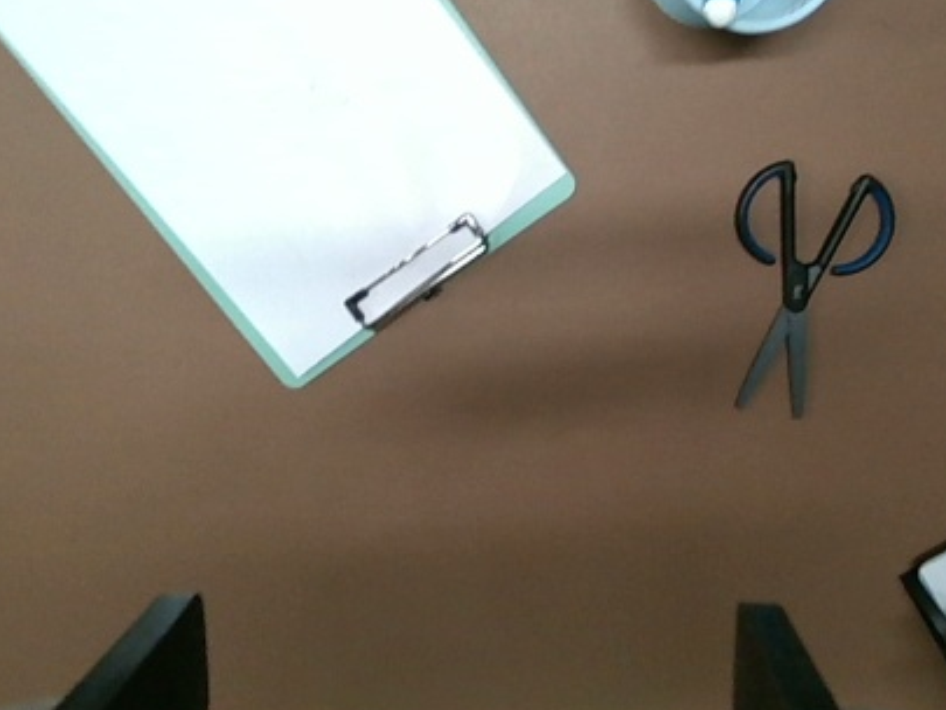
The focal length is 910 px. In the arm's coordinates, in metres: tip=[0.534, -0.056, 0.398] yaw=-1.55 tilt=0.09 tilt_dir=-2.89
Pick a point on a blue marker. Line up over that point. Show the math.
Blue marker: pixel (722, 5)
Where the gripper would land: (500, 260)
Error right in the image ~ 0.105 m
Error up in the image ~ 0.137 m
Image right, in the arm's axes = (cos(yaw), sin(yaw)) = (cos(-1.55), sin(-1.55)) = (0.021, -1.000)
Image up, in the arm's axes = (-sin(yaw), cos(yaw)) = (1.000, 0.021)
Move = error right * image right + error up * image up = 0.105 * (0.021, -1.000) + 0.137 * (1.000, 0.021) = (0.139, -0.102) m
Goal = tip + move = (0.534, -0.056) + (0.139, -0.102) = (0.673, -0.158) m
Distance to move = sqrt(0.139**2 + (-0.102)**2) = 0.172 m
Already lined up (within 0.02 m)? 0.172 >= 0.02, so no
